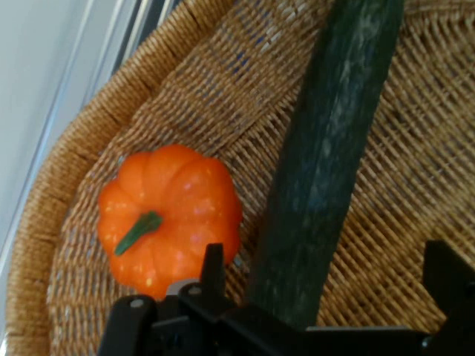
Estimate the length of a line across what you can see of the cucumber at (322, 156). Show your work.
Real span ≈ 3.7 cm
Edges: (283, 145), (357, 166)
Span in the image = √((357 - 283)² + (166 - 145)²) = 77 px
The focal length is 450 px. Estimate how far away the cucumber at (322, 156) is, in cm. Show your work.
Distance from the camera = focal length × real span / span in the image = 450 × 3.7 / 77 = 21.6 cm
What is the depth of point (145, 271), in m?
0.223
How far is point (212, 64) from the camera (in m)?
0.250
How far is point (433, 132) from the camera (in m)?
0.234
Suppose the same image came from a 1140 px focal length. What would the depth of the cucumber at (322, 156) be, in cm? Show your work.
Distance from the camera = focal length × real span / span in the image = 1140 × 3.7 / 77 = 54.8 cm
